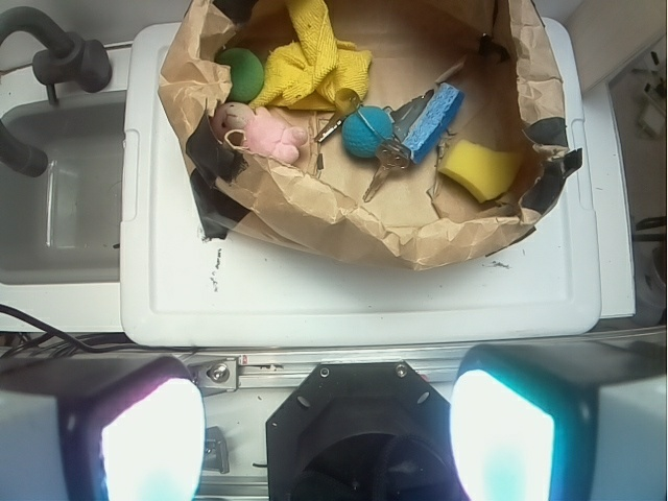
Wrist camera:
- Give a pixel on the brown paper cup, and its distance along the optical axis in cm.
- not visible
